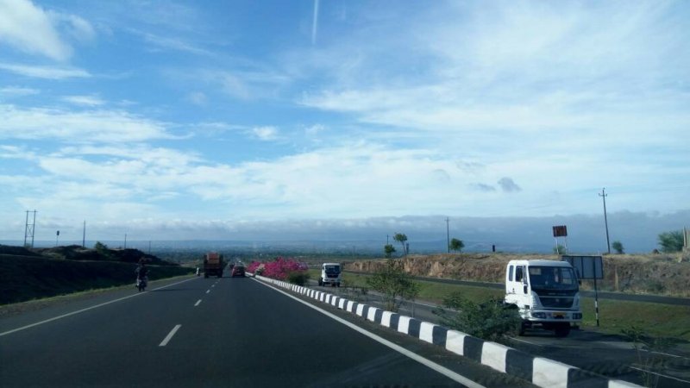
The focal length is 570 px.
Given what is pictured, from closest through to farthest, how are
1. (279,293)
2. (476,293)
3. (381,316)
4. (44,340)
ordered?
(44,340) < (381,316) < (279,293) < (476,293)

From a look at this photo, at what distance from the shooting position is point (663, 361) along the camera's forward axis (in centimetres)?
1048

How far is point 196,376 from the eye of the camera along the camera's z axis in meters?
8.84

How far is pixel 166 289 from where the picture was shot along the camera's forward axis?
37.8 metres

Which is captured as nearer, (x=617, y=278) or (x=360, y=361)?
(x=360, y=361)

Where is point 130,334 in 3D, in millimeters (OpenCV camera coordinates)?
(-5171, 3382, 13836)

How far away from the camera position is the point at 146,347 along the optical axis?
11633 millimetres

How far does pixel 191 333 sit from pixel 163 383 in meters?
5.78

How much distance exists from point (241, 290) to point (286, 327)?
21.9 meters

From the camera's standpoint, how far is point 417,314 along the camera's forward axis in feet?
79.6

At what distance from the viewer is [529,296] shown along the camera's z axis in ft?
57.4

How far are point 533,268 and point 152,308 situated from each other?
13.8 meters

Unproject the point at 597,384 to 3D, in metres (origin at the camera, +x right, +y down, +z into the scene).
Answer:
(3.08, 2.33, 7.01)

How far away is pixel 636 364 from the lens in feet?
35.2

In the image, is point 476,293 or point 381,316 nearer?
point 381,316

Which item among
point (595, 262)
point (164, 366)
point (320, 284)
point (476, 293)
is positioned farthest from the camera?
point (320, 284)

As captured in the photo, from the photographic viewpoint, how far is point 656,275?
4309 centimetres

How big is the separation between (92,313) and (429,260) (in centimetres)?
6310

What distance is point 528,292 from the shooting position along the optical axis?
17562mm

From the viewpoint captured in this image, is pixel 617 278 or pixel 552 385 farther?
pixel 617 278

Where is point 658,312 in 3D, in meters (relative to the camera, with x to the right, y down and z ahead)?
(13.49, 5.10, 24.67)

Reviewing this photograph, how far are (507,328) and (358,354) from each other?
344cm

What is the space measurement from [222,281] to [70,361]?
44.2 metres
